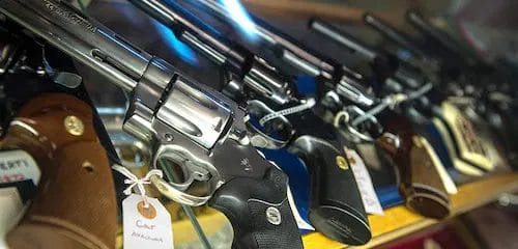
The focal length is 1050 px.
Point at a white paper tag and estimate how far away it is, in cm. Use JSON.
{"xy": [364, 183], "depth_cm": 95.9}
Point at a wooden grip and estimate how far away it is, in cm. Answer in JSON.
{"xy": [415, 169], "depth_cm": 97.5}
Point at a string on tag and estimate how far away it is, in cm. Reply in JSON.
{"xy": [392, 103], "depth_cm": 103.4}
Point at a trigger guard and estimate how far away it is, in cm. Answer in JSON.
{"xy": [181, 187], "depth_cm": 81.2}
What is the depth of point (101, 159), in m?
0.764
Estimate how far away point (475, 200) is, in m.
1.054
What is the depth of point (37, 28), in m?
0.779
